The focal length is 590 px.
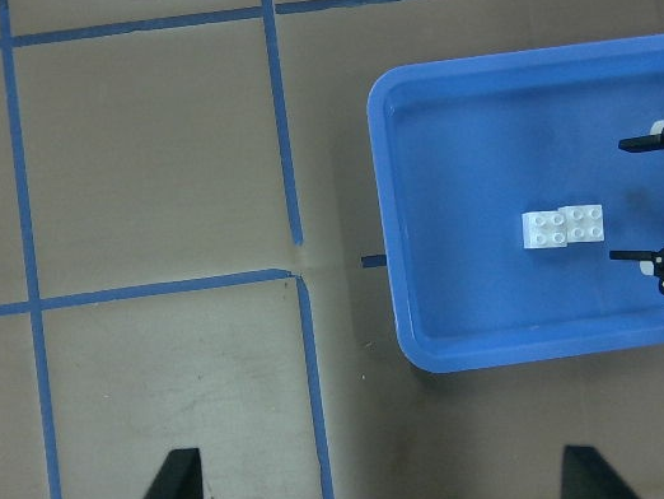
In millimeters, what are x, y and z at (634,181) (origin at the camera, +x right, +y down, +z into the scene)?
(276, -62, 532)

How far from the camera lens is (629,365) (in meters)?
0.531

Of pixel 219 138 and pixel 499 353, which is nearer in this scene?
pixel 499 353

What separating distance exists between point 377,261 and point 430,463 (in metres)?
0.188

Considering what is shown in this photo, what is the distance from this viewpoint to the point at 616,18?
21.06 inches

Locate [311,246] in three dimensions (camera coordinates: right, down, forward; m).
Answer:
(-0.019, -0.003, 0.533)

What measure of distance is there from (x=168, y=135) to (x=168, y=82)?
0.161 feet

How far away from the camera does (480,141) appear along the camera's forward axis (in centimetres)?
53.3

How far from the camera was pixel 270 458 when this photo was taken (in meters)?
0.530

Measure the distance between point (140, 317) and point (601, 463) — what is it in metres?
0.462

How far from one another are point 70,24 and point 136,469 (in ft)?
1.331

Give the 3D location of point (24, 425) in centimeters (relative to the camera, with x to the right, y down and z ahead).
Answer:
(-27.4, 15.7, 53.1)

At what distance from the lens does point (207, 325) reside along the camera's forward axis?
0.532 meters

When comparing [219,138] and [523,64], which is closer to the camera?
[523,64]

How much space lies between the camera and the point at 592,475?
130 millimetres

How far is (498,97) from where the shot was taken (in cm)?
53.3

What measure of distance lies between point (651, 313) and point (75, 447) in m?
0.530

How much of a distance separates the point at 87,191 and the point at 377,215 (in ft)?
0.863

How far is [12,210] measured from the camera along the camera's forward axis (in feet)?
1.751

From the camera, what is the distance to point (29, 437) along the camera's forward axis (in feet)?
1.742
